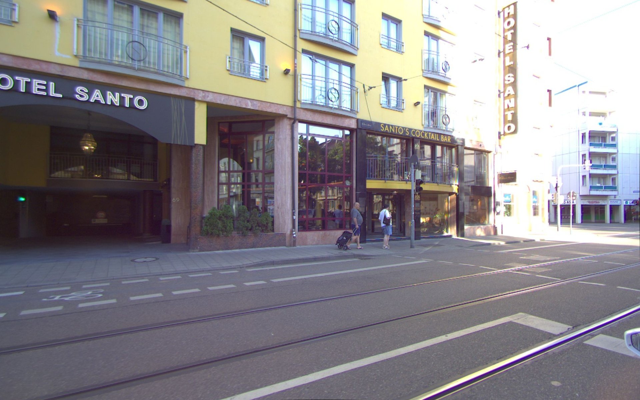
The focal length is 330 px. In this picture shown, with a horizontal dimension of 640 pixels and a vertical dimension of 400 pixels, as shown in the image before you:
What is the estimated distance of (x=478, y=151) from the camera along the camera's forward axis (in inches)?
790

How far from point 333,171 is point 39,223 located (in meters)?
18.5

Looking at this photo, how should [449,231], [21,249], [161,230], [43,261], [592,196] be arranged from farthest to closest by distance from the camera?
[592,196], [449,231], [161,230], [21,249], [43,261]

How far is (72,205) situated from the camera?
25952mm

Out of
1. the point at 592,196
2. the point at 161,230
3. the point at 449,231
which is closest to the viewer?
the point at 161,230

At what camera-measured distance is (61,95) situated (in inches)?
360

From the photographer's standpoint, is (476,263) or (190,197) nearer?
(476,263)

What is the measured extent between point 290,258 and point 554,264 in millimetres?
7420

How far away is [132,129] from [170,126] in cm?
679

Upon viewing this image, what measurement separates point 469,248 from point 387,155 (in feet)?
19.0

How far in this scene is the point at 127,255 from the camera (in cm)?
960

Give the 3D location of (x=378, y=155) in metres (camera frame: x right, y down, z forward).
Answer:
(2.71, -2.18, 15.74)

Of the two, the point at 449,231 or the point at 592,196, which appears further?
the point at 592,196

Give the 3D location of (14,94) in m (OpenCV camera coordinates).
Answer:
(-8.09, -2.73, 8.63)

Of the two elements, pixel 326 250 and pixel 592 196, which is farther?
pixel 592 196

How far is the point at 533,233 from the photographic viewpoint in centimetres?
1884

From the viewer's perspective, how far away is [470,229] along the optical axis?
62.4ft

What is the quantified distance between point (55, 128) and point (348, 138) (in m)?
14.6

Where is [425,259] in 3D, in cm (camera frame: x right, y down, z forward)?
(308, 164, 986)

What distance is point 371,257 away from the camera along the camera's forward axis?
10373 millimetres

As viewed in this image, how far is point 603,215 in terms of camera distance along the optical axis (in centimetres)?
4591

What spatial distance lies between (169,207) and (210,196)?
215 cm

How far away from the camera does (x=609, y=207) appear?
51209 mm
